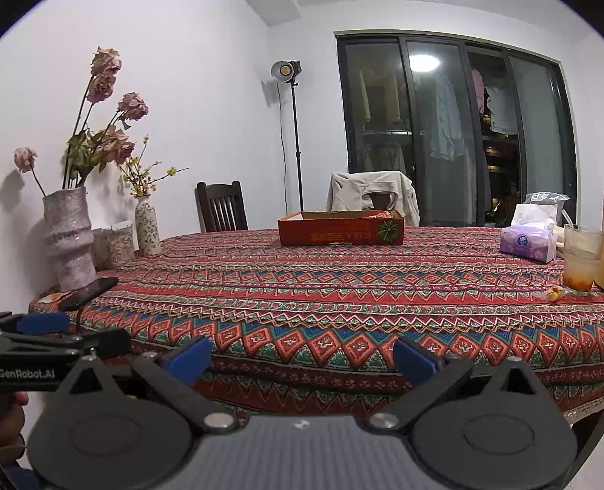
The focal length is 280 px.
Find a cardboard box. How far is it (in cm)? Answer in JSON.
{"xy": [370, 227], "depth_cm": 67.3}
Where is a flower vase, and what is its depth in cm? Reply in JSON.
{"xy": [147, 233], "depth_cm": 75.9}
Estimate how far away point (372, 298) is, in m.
0.373
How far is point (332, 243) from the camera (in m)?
0.712
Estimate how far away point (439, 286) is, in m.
0.393
